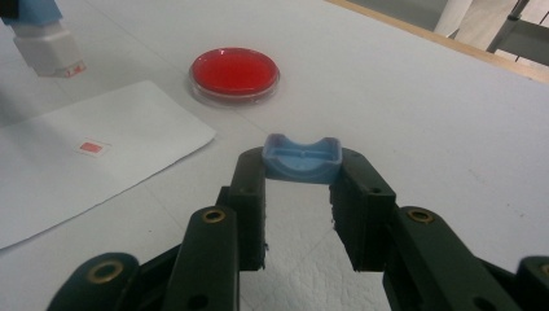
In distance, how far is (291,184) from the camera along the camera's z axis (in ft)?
0.602

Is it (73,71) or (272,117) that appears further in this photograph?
(272,117)

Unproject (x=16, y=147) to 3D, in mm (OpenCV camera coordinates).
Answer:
(-171, -5, 185)

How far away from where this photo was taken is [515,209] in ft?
0.606

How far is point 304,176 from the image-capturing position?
3.09 inches

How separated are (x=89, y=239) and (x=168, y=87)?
0.144m

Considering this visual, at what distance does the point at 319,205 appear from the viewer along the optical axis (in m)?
0.174

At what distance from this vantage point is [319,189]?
0.182 metres

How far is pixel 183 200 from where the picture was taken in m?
0.168

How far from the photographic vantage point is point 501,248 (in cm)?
16.3

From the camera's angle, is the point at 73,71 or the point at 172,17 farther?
the point at 172,17

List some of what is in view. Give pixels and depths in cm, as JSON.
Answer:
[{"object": "blue cap", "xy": [301, 158], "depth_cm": 8.0}]

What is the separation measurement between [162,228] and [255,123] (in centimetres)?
10.5

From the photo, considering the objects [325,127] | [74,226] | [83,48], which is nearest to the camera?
[74,226]

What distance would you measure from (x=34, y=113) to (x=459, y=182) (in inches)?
12.38

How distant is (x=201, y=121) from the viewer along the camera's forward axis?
21.7 centimetres

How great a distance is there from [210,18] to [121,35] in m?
0.109

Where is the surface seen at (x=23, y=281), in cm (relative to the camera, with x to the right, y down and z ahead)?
(-11.6, 5.9, 13.0)
